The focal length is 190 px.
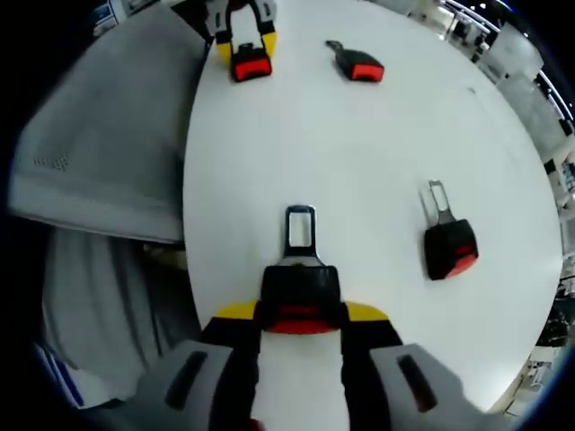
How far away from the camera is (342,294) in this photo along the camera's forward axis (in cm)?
12.8

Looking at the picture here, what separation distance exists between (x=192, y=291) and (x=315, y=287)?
0.097 m

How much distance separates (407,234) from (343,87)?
0.185 meters

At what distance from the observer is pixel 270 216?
14.4 centimetres

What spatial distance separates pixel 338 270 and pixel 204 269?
0.336 feet

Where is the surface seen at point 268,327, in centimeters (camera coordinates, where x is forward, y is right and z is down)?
(10.4, -1.6, 6.7)

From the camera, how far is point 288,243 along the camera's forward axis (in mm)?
136

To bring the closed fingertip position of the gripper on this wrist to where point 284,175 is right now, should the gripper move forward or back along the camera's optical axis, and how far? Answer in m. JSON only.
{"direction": "forward", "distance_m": 0.028}

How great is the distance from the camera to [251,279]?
0.132 meters

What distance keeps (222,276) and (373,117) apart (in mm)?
213

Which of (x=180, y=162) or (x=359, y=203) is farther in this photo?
(x=180, y=162)

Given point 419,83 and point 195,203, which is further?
point 419,83

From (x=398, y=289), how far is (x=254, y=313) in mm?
111

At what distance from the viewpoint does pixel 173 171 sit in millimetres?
165

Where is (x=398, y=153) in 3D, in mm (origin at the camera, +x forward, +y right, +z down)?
(160, 104, -67)

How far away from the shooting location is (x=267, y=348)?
118 millimetres

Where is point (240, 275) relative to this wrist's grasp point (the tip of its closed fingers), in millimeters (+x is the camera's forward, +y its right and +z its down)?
(7, -44, -21)

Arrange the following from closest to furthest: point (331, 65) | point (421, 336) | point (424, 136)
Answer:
point (421, 336) < point (424, 136) < point (331, 65)

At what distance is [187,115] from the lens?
8.03 inches

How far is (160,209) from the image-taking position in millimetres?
134

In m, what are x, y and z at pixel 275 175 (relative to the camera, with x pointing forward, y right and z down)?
(0.153, -0.015, -0.037)

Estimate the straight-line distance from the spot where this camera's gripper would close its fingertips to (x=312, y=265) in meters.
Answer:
0.031

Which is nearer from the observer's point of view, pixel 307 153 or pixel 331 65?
pixel 307 153

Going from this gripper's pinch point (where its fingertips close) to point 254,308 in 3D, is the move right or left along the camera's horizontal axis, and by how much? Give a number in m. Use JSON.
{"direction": "left", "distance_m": 0.025}

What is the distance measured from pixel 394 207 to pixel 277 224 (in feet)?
0.326

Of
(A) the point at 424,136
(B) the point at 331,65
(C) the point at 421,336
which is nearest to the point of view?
(C) the point at 421,336

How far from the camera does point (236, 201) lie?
0.148 meters
